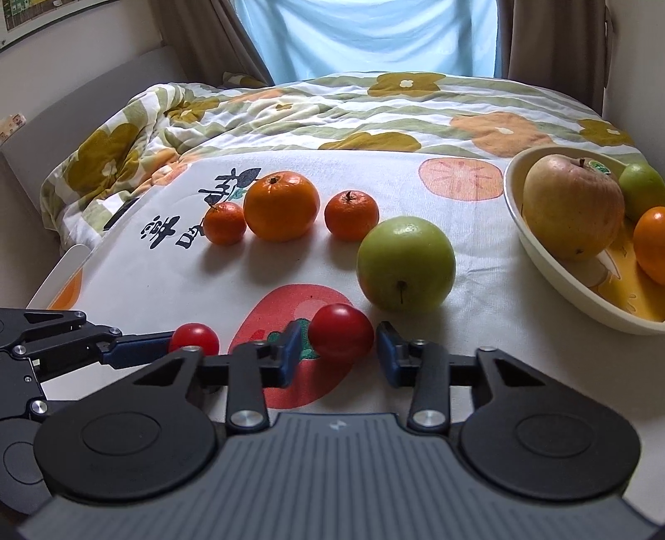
Query: Which is closer to the camera if you compare the green apple at (405, 263) and the flowered quilt at (333, 112)?
Result: green apple
Query: Give the depth of the cream bowl at (536, 245) relative to the camera. I need it in millimeters. Just the number.
Result: 149
Query: Determine the distance from the cream bowl at (536, 245) to the flowered quilt at (333, 112). I need it in millimeters. Just the number.
Result: 906
Query: Compute the depth of the point at (146, 381) in camera coordinates. I need it in millimeters. Just the number.
Result: 70
Query: The point at (303, 76) is how far from the camera, in millimeters? Just the number.
Result: 1465
Query: Less than 100 mm between the lens and the point at (349, 468)? True or false?
Result: True.
Query: is the point at (237, 362) closer than 160 mm to the camera
True or false?
Result: True.
